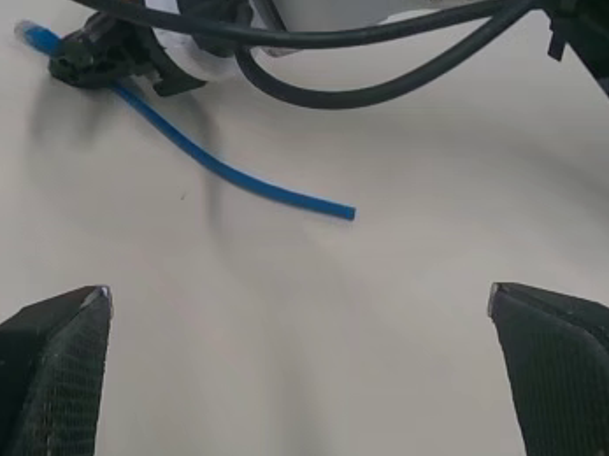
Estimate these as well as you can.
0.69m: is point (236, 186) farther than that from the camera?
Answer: no
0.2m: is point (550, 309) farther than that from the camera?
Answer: no
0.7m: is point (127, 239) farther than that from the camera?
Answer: no
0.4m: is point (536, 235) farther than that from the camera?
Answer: no
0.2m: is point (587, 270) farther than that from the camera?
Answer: yes
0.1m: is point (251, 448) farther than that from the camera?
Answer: yes
